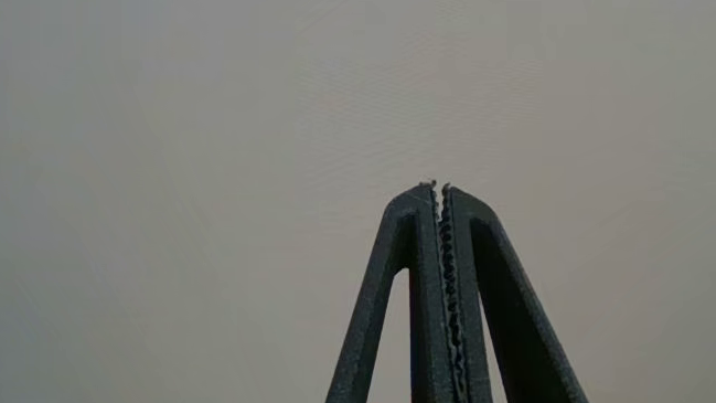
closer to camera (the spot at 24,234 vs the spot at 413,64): the spot at 413,64
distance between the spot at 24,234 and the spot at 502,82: 37 centimeters
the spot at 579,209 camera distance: 54 centimeters
